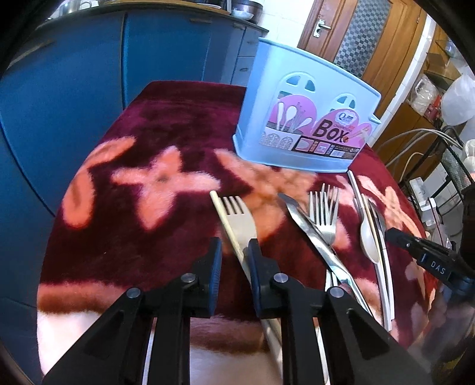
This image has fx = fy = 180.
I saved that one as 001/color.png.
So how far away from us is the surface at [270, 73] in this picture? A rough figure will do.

approximately 0.13 m

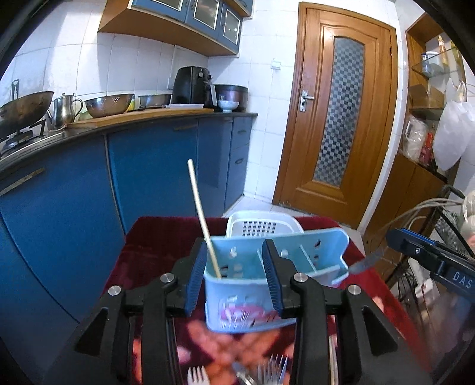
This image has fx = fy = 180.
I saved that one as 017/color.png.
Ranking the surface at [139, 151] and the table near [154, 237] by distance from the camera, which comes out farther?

the surface at [139, 151]

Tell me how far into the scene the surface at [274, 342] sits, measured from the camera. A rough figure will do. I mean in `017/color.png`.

approximately 0.20 m

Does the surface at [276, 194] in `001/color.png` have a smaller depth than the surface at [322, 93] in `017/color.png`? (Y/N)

Y

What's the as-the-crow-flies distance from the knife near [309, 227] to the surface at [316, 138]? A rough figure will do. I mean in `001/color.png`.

approximately 0.11 m

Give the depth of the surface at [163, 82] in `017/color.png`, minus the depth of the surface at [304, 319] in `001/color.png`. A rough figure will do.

0.98 m

